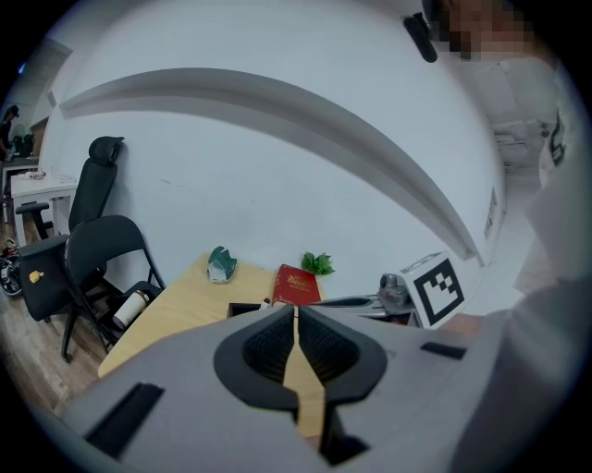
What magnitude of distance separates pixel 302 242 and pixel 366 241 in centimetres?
36.0

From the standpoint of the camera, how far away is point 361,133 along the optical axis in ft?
1.598

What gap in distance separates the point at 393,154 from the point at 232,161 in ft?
2.396

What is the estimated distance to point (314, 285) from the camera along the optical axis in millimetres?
595

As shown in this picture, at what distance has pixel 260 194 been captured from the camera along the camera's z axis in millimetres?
590

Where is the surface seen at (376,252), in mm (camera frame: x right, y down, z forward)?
(473, 93, 755)

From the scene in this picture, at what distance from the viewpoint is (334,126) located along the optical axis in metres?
0.515

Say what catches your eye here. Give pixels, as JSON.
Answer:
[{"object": "holder", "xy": [243, 310]}]

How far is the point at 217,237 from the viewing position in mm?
614

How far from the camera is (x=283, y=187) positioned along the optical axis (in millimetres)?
594

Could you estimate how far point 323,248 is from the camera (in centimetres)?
70.1

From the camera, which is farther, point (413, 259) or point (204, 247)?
point (413, 259)

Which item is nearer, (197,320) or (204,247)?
(197,320)

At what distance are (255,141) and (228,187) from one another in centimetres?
23.7

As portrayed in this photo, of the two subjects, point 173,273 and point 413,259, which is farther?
point 413,259

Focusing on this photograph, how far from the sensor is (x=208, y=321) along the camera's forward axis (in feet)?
0.994

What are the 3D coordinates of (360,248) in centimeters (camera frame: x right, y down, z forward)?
(35.1, 6.1, 73.0)

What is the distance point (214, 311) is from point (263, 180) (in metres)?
0.528
